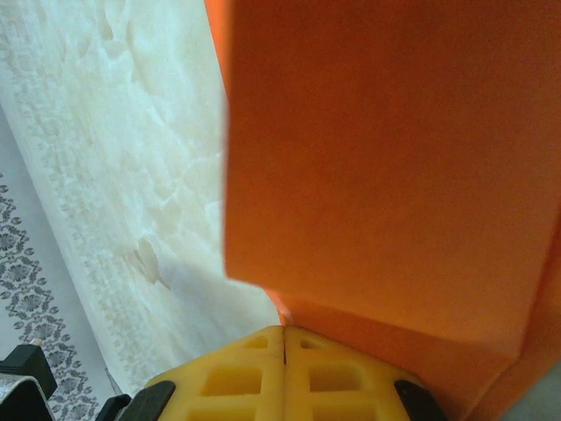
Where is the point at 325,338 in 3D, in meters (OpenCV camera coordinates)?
(0.011, 0.029, 0.082)

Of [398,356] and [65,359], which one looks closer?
[398,356]

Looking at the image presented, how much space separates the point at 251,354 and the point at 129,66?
0.10 metres

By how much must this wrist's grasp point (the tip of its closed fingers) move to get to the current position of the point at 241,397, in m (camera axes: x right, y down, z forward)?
(-0.007, -0.004, -0.034)

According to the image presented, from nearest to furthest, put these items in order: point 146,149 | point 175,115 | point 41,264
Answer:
point 175,115
point 146,149
point 41,264

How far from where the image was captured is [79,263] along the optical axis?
436 mm

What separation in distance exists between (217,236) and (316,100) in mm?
62

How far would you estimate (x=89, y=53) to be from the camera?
0.15 meters

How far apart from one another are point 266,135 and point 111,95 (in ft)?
0.34

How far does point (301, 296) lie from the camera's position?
8.0 cm

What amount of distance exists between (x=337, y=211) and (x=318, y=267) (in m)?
0.01

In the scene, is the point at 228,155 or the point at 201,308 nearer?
the point at 228,155

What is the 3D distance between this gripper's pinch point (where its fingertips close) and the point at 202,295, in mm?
54

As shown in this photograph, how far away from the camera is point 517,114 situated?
0.04 meters

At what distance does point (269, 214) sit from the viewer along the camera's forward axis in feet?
0.25

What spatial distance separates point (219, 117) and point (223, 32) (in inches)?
0.80

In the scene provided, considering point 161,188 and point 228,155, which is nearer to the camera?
point 228,155

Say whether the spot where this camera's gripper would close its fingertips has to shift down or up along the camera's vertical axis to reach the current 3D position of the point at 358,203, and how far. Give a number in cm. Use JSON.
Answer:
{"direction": "up", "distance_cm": 3.7}

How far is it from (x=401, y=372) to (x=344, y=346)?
0.01 metres

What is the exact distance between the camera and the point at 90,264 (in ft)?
1.18

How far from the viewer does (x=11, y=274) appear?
0.60m

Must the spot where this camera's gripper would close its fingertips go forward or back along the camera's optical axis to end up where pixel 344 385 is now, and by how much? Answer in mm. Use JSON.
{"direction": "back", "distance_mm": 22}

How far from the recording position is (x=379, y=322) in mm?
68

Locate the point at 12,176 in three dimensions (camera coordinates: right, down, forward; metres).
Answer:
(-0.471, -0.066, 0.599)

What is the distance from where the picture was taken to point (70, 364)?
25.62 inches

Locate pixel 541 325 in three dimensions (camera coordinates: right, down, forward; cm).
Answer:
(3.8, 1.6, 5.0)

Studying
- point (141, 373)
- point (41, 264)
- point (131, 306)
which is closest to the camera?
point (131, 306)
